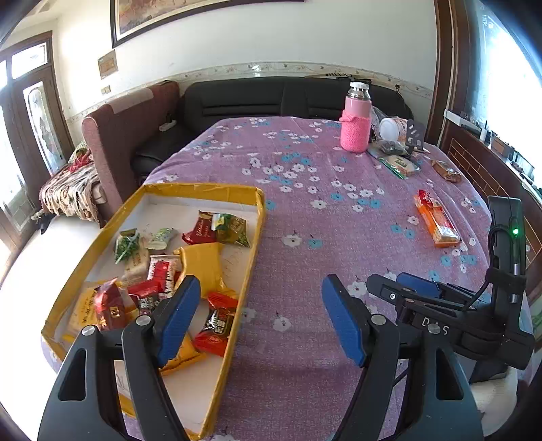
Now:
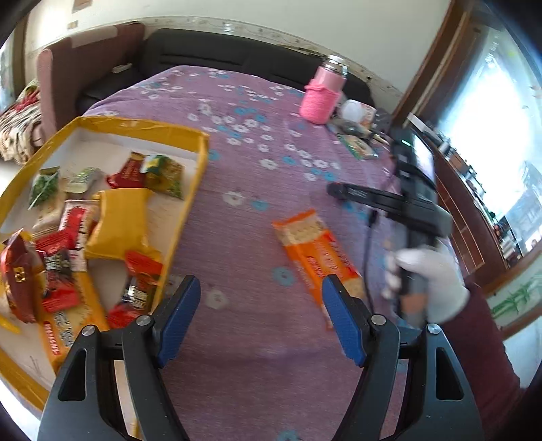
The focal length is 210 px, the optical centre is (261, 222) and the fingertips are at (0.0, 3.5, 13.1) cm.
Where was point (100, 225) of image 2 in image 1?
[184, 274]
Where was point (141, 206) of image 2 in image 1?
[216, 257]
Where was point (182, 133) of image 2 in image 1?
[239, 191]
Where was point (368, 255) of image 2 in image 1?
[418, 271]
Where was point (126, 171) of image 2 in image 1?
[198, 229]
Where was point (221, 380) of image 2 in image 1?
[283, 388]
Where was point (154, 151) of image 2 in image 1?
[218, 208]
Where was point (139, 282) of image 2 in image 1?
[219, 314]
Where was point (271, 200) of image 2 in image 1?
[324, 237]
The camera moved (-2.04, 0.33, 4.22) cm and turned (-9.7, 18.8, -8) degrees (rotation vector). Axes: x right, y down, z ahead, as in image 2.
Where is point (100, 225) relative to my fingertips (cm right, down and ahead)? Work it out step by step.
Match in image 1: (184, 274)
Lens distortion: too large to triangulate
Estimated depth ≈ 12.8 cm
Right of the camera ≈ -12.5 cm
Down from the camera ≈ 0.2 cm
From the fingertips = (right, down, depth) − fingertips = (-12.5, 0.2, 12.8) − (0.0, 3.5, 13.1) = (-12.5, -3.3, -0.3) cm
Would the fingertips close on that exact spot? no
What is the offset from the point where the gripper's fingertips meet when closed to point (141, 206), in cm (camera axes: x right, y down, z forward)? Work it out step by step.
Match in image 1: (216, 257)
Lens distortion: too large to triangulate
Estimated depth ≈ 15.9 cm
Right of the camera ≈ -10.3 cm
Down from the camera ≈ -1.4 cm
From the fingertips = (right, down, depth) − fingertips = (-10.3, -1.4, 15.9) − (0.0, 3.5, 13.1) = (-10.3, -4.9, 2.8) cm
Would the fingertips close on that exact spot? no
